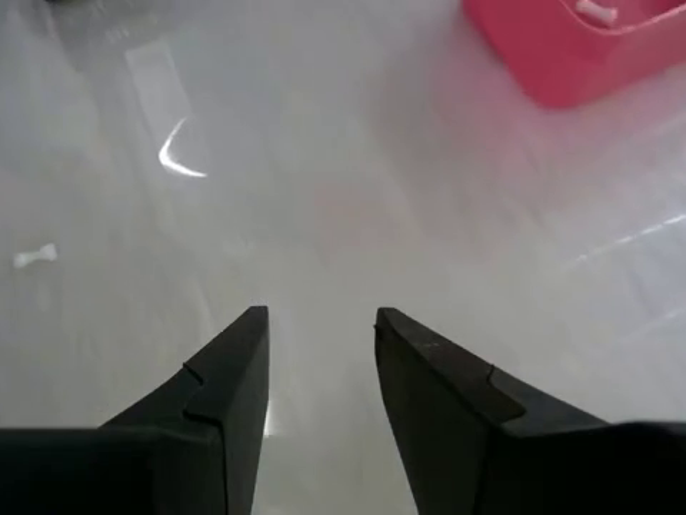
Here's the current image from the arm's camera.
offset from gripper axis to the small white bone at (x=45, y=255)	Left 158 mm; down 42 mm.
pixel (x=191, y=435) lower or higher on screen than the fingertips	Lower.
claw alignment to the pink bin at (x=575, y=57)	Right 133 mm; up 67 mm.
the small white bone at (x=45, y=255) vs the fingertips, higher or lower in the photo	Higher.
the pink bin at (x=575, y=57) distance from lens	232 mm.
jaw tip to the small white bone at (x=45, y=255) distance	232 mm.
